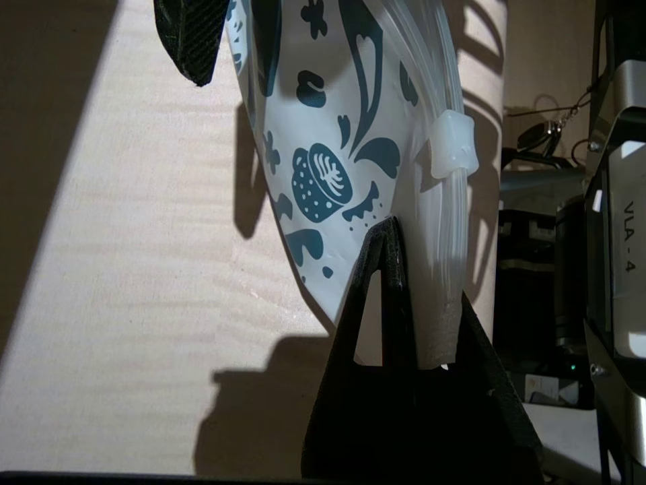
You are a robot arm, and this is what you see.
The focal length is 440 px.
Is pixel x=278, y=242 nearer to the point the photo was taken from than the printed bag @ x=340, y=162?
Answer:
No
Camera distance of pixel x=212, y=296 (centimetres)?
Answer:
Roughly 19.4 cm
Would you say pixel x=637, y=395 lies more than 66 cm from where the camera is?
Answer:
No
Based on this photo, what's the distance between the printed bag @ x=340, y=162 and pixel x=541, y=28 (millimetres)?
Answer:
Roughly 1277 mm
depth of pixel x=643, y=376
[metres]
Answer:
Roughly 0.334 m
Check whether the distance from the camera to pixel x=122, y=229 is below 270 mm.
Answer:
Yes
